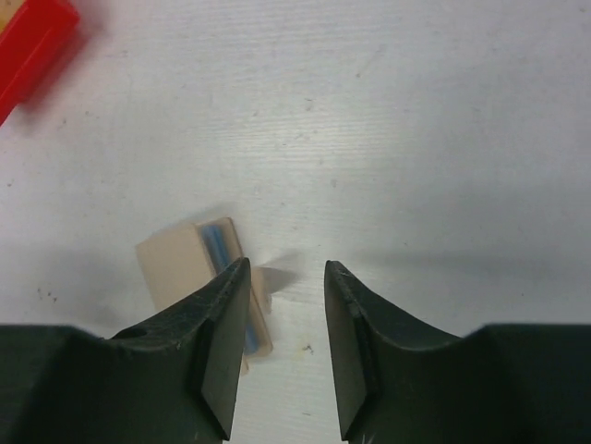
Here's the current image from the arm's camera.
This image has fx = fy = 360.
Between the surface at (283, 213) and the surface at (440, 106), the one that lies farther from the camera is the surface at (283, 213).
By my estimate, the surface at (426, 286) is 0.23m from the camera.
The estimated distance from the surface at (465, 404) to the surface at (283, 213) is 0.21m.
The picture puts the surface at (292, 280) at a depth of 0.25m.
The camera is separated from the surface at (465, 404) by 0.04m.
The nearer to the camera, of the surface at (362, 399) and the surface at (307, 314), is the surface at (362, 399).
